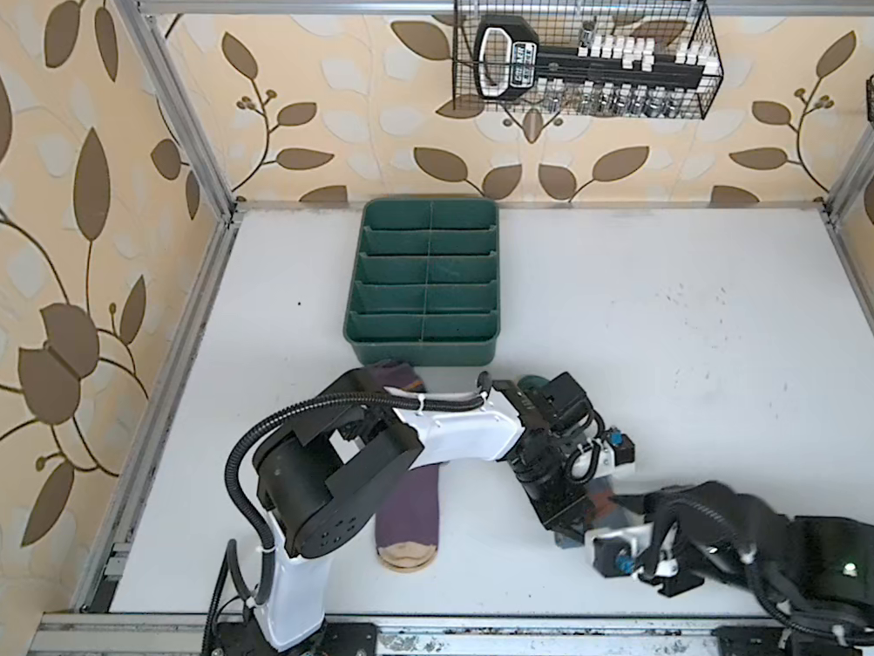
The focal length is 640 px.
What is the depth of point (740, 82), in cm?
105.5
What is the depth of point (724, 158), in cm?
117.9
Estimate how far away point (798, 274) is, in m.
1.14
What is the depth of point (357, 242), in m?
1.07
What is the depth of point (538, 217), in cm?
122.8
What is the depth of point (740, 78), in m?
1.05
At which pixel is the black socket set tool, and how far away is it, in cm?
(511, 63), 85.2 cm
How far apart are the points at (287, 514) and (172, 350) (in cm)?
71.0
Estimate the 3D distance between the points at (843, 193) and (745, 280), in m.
0.29
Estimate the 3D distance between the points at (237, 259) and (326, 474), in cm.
76.3
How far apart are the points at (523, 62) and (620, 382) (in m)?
0.52
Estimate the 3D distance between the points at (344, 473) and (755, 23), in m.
0.89
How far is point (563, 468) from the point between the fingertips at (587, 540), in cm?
12.2
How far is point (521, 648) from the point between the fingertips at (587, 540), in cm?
15.0
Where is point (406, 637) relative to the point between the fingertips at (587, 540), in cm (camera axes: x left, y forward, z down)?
22.7, -5.9, 9.2
